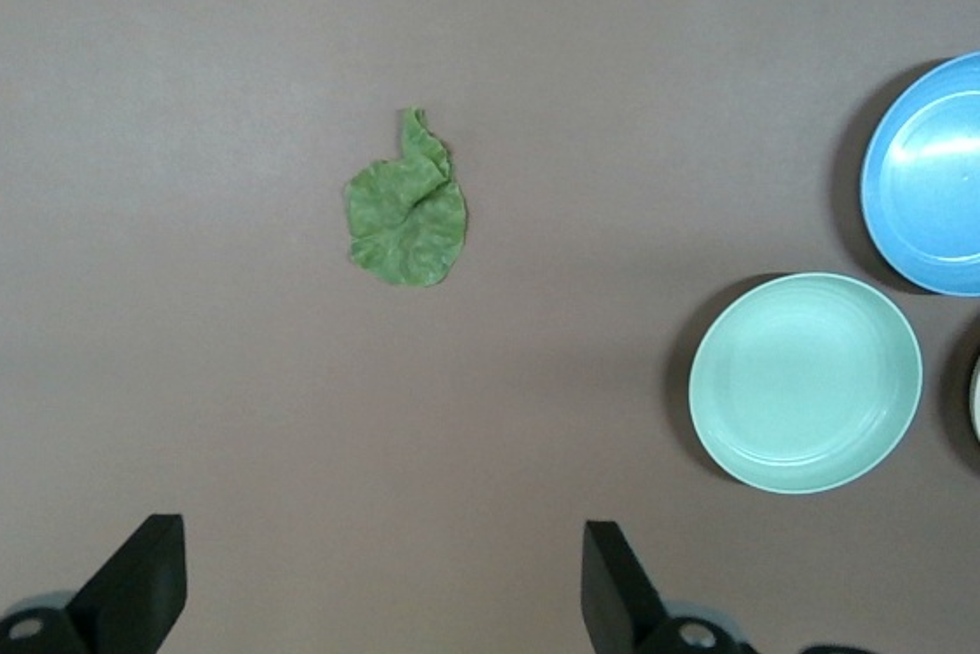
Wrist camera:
Operator: left or right: which way should the mint plate at (806, 382) move to be centred horizontally in the shot?
Robot: left
Operator: At a 5 inches opening, is the mint plate at (806, 382) too wide for the gripper fingers?
Robot: yes
